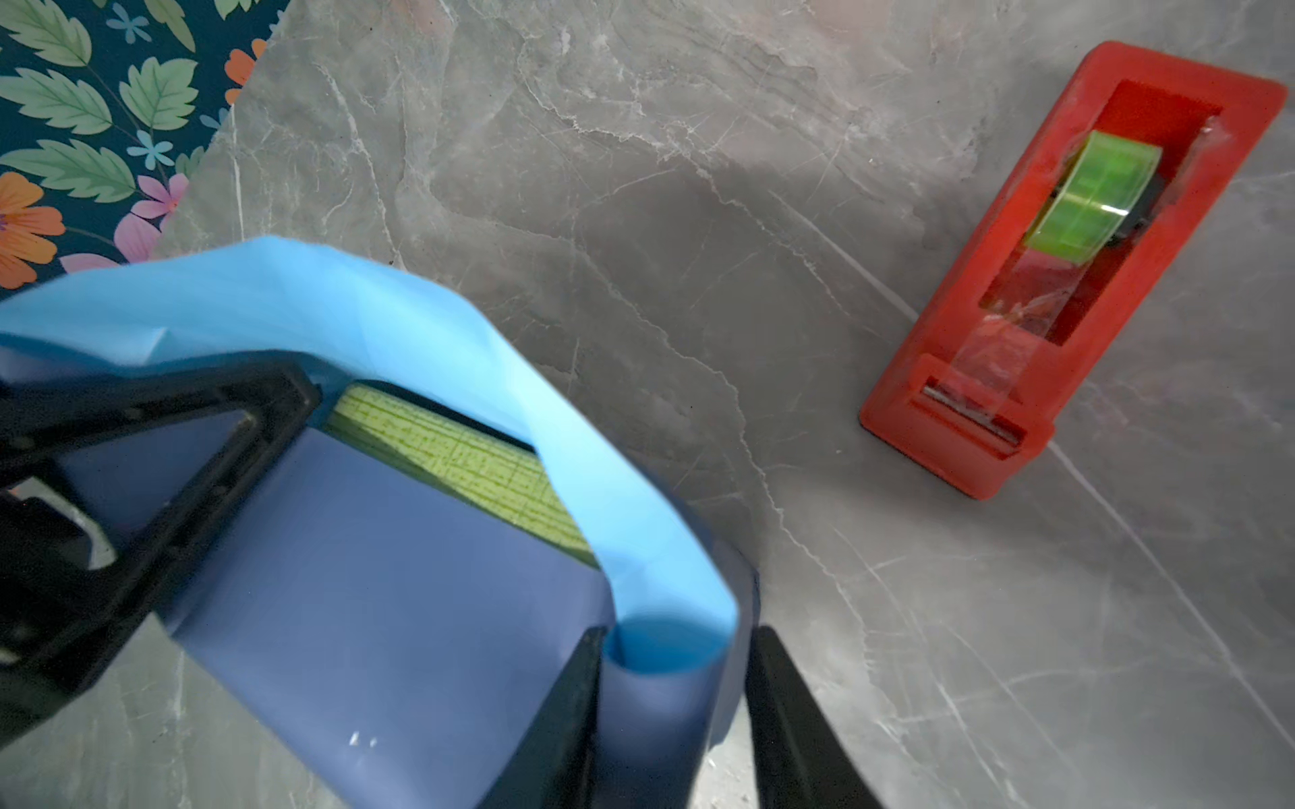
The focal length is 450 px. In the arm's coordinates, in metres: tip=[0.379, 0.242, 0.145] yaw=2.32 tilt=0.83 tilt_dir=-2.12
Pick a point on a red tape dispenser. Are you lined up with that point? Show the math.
Red tape dispenser: pixel (1153, 127)
Where the gripper would land if it went straight down: (750, 595)
Error right in the image ≈ 0.161 m
Error up in the image ≈ 0.153 m
Image right, in the arm's axes = (cos(yaw), sin(yaw)) = (cos(2.32), sin(2.32)) = (-0.681, 0.732)
Image up, in the arm's axes = (-sin(yaw), cos(yaw)) = (-0.732, -0.681)
Move = error right · image right + error up · image up = 0.161 · (-0.681, 0.732) + 0.153 · (-0.732, -0.681) = (-0.222, 0.014) m
Goal = tip + move = (0.379, 0.242) + (-0.222, 0.014) = (0.157, 0.256) m
Distance to move = √((-0.222)² + 0.014²) = 0.222 m
Lined up (within 0.02 m)? 0.222 ≥ 0.02, so no
